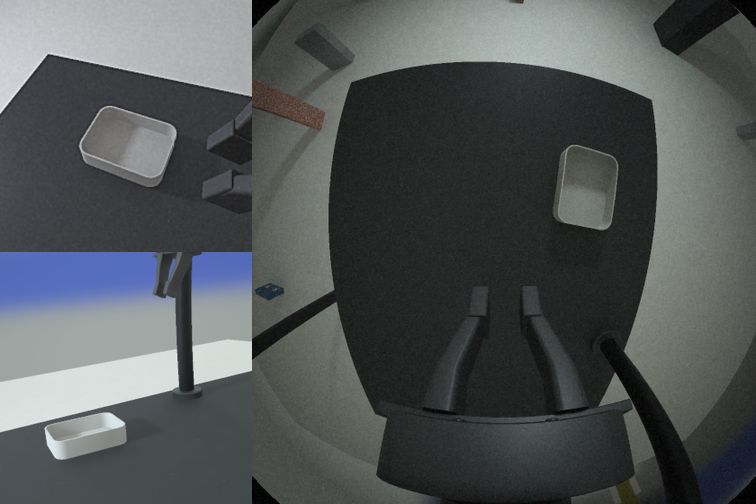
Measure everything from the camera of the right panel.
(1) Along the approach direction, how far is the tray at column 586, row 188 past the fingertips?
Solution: 32.8 centimetres.
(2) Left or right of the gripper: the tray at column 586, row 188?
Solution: Right.
